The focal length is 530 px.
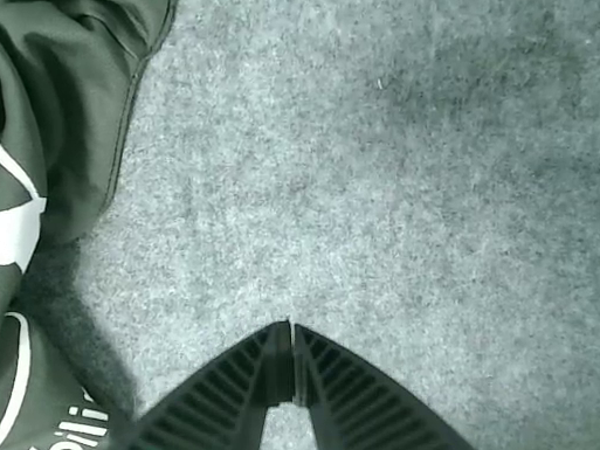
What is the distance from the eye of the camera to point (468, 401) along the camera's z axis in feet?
0.708

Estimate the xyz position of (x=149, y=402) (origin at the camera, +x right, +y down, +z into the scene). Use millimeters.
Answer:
(-65, 77, 228)

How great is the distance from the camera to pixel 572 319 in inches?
8.11

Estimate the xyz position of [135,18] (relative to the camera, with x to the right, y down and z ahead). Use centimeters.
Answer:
(-5.6, -7.1, 18.7)

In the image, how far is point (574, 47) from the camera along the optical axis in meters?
0.186

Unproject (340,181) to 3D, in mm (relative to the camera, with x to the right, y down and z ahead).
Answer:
(16, -17, 203)

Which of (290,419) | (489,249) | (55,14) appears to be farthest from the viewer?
(290,419)

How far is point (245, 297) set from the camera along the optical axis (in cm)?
21.5

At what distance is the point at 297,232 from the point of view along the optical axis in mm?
208

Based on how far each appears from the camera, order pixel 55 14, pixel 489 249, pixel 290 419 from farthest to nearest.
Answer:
pixel 290 419
pixel 489 249
pixel 55 14

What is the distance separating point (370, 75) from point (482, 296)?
0.096 metres

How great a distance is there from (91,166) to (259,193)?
0.063 metres

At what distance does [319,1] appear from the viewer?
0.190 meters

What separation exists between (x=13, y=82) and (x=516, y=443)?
23.2 centimetres

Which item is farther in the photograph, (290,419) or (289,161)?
(290,419)

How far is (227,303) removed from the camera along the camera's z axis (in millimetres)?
216

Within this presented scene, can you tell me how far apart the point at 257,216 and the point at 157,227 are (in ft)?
0.132

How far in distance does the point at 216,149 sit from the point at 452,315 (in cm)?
11.4

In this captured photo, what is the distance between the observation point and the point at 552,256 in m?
0.202

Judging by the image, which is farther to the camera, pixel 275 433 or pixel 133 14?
pixel 275 433

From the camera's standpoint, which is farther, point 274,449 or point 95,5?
point 274,449

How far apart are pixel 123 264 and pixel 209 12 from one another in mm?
102

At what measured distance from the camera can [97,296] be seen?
0.220 metres
